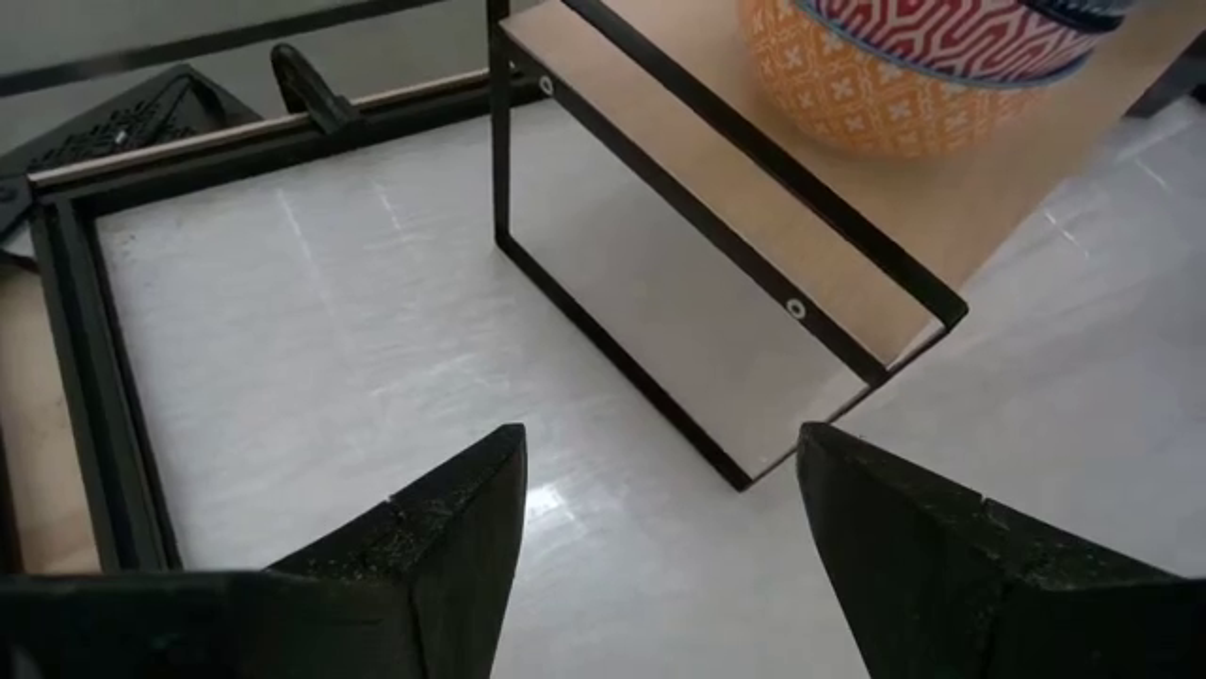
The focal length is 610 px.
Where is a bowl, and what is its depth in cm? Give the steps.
Location: (880, 110)
Edge pixels: (751, 55), (992, 132)
Size in pixels = sqrt((992 - 751)**2 + (132 - 55)**2) = 253 px
Actual size ~ 9.3 cm
Depth = focal length * actual size / size in pixels = 610 * 9.3 / 253 = 22.4 cm
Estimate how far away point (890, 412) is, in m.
0.358
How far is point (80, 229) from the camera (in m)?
0.319
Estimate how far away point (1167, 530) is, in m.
0.349
